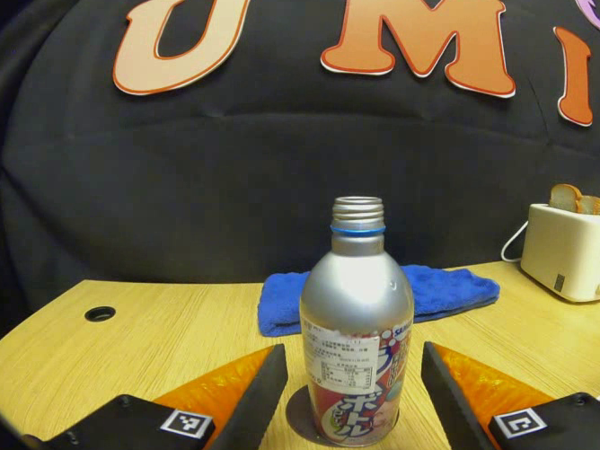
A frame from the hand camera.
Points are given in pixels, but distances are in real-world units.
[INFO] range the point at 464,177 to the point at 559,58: 18.9 inches.
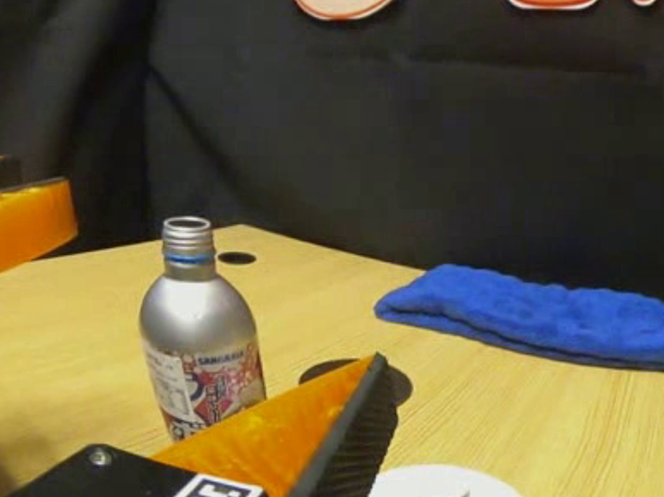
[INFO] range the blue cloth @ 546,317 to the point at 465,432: 8.0 inches.
